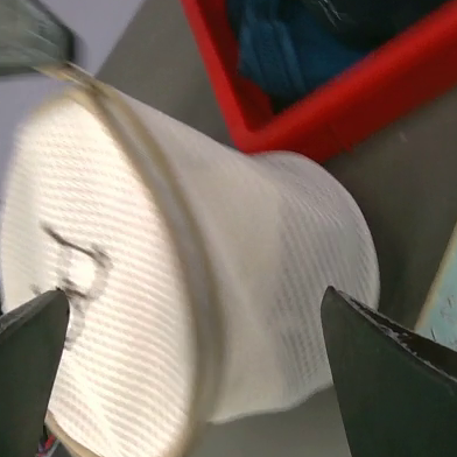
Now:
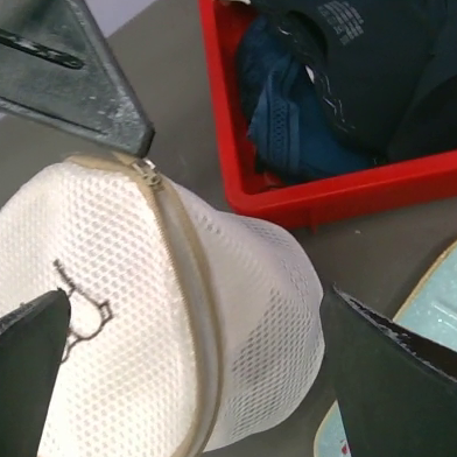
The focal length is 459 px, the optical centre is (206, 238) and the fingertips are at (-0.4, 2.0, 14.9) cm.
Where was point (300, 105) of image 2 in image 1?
[289, 22]
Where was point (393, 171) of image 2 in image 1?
[402, 42]
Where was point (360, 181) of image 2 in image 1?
[368, 68]
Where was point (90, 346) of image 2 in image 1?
[101, 304]
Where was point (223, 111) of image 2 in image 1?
[213, 61]
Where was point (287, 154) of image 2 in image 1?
[287, 76]
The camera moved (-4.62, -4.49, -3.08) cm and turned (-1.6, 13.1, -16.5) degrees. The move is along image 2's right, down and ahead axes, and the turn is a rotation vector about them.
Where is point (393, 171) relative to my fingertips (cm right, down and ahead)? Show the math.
Match in image 1: (402, 42)
Lens distortion: small
With the camera's turn undone = (402, 42) rotated by (1.6, -13.1, 16.5) degrees = (335, 88)
Disparity in y = 88 − 171 = -83 px
Pixels from centre = 88 − 238 = -150 px
Depth = (focal length × move down − pixels from centre × move ahead) / disparity = (459 × (-4.49) − (-150) × (-3.08)) / (-83) = (-2060.91 − 462) / (-83) = -2522.91 / (-83) = 30.4 cm
Right of the camera = (x − centre x) × depth / focal length = (393 − 206) × 30.4 / 459 = 12.4 cm
Down from the camera = (y − centre y) × depth / focal length = (171 − 238) × 30.4 / 459 = -4.4 cm
Offset = (right, down, depth) − fingertips = (12.4, -4.4, 30.4) − (-0.4, 2.0, 14.9) = (12.8, -6.4, 15.5) cm
If I closed now, would that point be between the fingertips? no
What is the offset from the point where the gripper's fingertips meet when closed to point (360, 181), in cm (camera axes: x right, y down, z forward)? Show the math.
Match in image 1: (368, 68)
Lens distortion: small
With the camera's turn undone = (368, 68) rotated by (1.6, -13.1, 16.5) degrees = (300, 100)
Disparity in y = 100 − 181 = -81 px
Pixels from centre = 100 − 238 = -138 px
Depth = (focal length × move down − pixels from centre × move ahead) / disparity = (459 × (-4.49) − (-138) × (-3.08)) / (-81) = (-2060.91 − 425.04) / (-81) = -2485.95 / (-81) = 30.7 cm
Right of the camera = (x − centre x) × depth / focal length = (360 − 206) × 30.7 / 459 = 10.3 cm
Down from the camera = (y − centre y) × depth / focal length = (181 − 238) × 30.7 / 459 = -3.8 cm
Offset = (right, down, depth) − fingertips = (10.3, -3.8, 30.7) − (-0.4, 2.0, 14.9) = (10.7, -5.8, 15.8) cm
If I closed now, would that point be between the fingertips? no
